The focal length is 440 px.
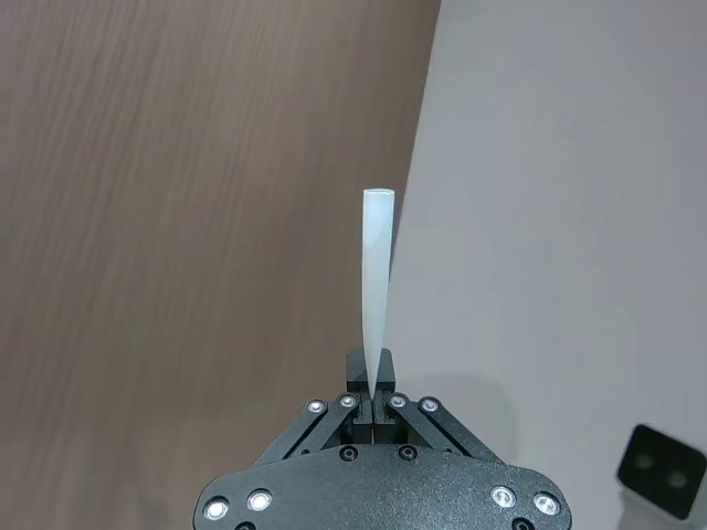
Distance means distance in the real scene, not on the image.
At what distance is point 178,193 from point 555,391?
0.583 m

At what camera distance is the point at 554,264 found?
2.145 feet

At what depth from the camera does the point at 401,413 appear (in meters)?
0.122

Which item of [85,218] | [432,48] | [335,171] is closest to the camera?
[85,218]

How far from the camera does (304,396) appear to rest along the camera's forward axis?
0.562m

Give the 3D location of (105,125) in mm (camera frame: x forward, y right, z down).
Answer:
(263, -152, -89)

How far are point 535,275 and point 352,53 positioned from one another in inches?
16.29

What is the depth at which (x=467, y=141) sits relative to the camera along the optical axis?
2.386 ft

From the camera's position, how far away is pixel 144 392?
32.6 cm

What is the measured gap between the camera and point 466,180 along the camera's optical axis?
722mm

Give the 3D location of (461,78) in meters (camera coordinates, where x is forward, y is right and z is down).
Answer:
(0.745, 0.184, -0.329)

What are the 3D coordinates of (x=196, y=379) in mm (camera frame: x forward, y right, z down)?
(374, -136, 94)

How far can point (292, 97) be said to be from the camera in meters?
0.433

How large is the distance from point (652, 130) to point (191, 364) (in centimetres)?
66.8

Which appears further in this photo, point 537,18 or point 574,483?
point 537,18

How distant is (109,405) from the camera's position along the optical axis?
0.991 ft

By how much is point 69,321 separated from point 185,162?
0.445ft

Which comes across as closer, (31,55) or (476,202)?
(31,55)

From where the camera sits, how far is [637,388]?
587mm

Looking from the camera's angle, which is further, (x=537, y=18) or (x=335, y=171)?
(x=537, y=18)

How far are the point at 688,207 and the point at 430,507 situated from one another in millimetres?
669

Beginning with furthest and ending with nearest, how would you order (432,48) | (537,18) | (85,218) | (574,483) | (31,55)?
(432,48) → (537,18) → (574,483) → (85,218) → (31,55)

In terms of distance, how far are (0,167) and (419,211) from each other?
61.1 cm
